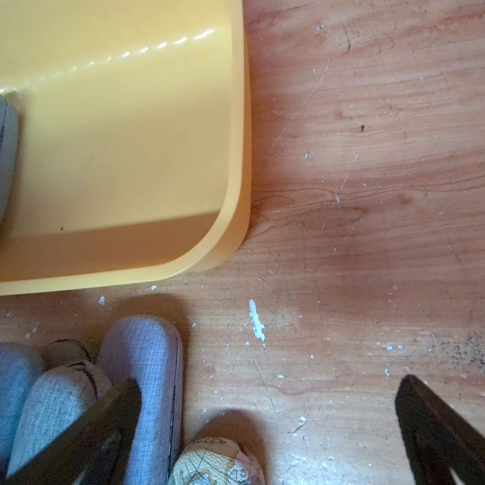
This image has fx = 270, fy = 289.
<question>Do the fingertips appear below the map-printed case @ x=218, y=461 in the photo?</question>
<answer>No.</answer>
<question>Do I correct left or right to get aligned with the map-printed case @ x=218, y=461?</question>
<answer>Left, as far as I can tell.</answer>
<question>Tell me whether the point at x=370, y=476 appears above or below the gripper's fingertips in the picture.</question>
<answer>In the picture, the point at x=370, y=476 is below the gripper's fingertips.</answer>
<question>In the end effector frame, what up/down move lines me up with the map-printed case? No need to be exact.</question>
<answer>Looks like 95 mm down.</answer>
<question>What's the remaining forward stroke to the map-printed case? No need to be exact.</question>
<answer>About 26 mm, forward only.</answer>
